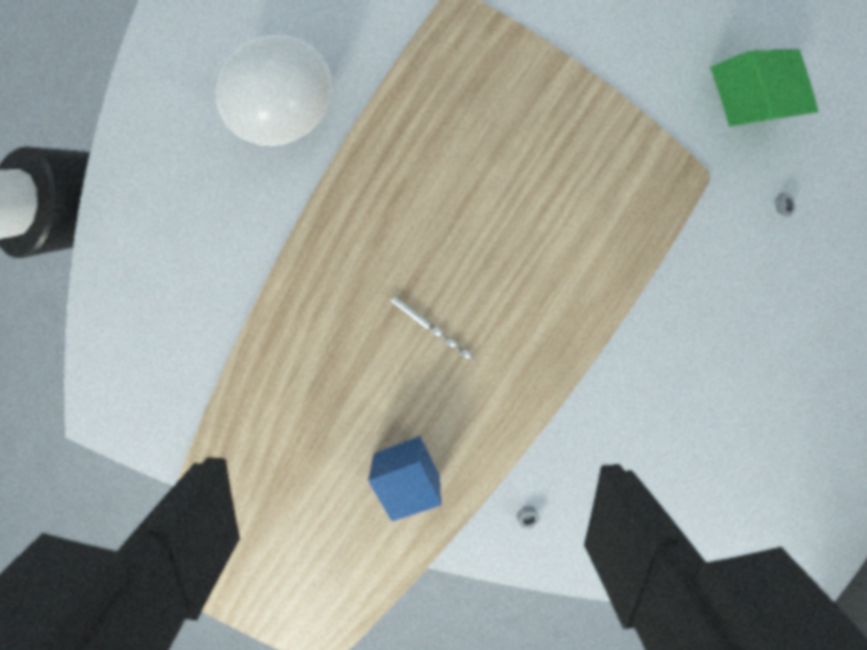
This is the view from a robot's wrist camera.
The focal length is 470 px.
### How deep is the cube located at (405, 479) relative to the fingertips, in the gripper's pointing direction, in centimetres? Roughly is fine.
17 cm

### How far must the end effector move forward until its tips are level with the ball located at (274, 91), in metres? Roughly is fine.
0.14 m

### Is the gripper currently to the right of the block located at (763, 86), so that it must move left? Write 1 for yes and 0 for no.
0

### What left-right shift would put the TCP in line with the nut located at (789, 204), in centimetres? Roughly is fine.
right 29 cm

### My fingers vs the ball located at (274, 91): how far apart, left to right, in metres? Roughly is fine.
left 0.07 m

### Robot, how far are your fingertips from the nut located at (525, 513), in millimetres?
263 mm

